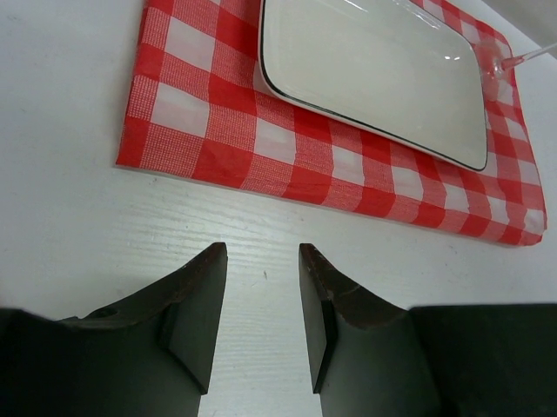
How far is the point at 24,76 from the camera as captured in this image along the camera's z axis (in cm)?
18.5

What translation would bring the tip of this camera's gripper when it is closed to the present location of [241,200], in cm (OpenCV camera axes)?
(-2.1, -2.5, 8.4)

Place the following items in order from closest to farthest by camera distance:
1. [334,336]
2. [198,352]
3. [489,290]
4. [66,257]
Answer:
[334,336] < [198,352] < [66,257] < [489,290]

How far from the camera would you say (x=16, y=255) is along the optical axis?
16.8 centimetres

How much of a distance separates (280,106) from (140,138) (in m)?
0.10

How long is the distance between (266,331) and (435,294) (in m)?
0.17

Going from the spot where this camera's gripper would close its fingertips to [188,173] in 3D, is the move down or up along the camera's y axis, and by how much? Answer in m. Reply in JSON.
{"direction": "up", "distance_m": 0.041}

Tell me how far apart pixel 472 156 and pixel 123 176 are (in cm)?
30.8

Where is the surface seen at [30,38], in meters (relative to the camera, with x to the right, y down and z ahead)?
(-0.141, -0.099, 0.190)

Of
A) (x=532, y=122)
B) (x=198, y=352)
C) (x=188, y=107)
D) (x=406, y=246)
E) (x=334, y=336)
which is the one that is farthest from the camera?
(x=532, y=122)

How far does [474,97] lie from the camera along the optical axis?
0.35 meters

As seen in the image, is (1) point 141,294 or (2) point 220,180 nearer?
(1) point 141,294

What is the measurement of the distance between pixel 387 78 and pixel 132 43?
214 mm

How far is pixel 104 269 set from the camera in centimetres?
18.5

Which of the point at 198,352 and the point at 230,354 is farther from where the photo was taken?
the point at 230,354

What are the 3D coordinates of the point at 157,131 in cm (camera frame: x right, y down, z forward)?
(-7.1, -4.7, 19.4)

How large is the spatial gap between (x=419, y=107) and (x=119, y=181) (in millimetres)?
271

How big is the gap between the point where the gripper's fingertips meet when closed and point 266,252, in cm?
8.6

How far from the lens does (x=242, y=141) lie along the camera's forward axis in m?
0.22

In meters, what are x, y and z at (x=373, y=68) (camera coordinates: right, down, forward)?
(0.083, -0.129, 0.301)

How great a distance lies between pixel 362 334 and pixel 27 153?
20.2 centimetres

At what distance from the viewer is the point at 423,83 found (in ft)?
1.09

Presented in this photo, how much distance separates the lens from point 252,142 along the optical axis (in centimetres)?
22.1

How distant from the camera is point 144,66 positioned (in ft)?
0.66

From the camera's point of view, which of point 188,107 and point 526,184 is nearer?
point 188,107

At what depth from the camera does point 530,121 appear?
18.68 inches

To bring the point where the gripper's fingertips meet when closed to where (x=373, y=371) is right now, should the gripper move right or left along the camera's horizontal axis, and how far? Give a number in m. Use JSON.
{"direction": "right", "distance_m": 0.020}
